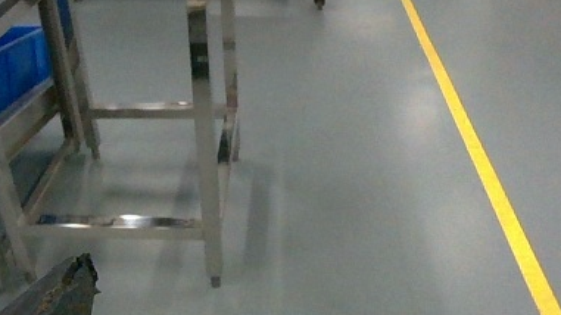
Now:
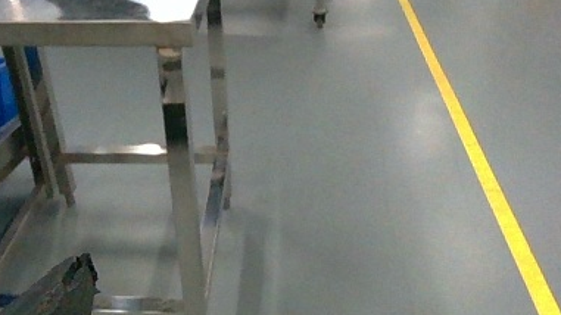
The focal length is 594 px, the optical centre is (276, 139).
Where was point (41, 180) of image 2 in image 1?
[71, 135]
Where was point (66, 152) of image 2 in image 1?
[94, 108]
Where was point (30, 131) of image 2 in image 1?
[61, 89]
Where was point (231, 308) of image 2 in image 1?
[241, 238]
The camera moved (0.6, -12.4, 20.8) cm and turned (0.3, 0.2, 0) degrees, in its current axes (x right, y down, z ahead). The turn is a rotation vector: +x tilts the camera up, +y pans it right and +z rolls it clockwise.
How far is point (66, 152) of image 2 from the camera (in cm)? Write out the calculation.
In image 1: (94, 108)
Lens distortion: small
Corrected for the turn = (94, 108) rotated by (-0.3, -0.2, 0) degrees = (92, 111)
Disparity in y = 111 - 152 = -41 px
Pixels from centre = 111 - 139 = -28 px
Depth = (focal length · move down - pixels from centre · move ahead) / disparity = (594 · (-12.4) - (-28) · 20.8) / (-41) = (-7365.6 - (-582.4)) / (-41) = -6783.2 / (-41) = 165.4 cm
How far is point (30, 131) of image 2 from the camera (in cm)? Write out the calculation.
In image 1: (61, 89)
Lens distortion: small
Corrected for the turn = (61, 89) rotated by (-0.3, -0.2, 0) degrees = (59, 92)
Disparity in y = 92 - 131 = -39 px
Pixels from centre = 92 - 139 = -47 px
Depth = (focal length · move down - pixels from centre · move ahead) / disparity = (594 · (-12.4) - (-47) · 20.8) / (-39) = (-7365.6 - (-977.6)) / (-39) = -6388 / (-39) = 163.8 cm
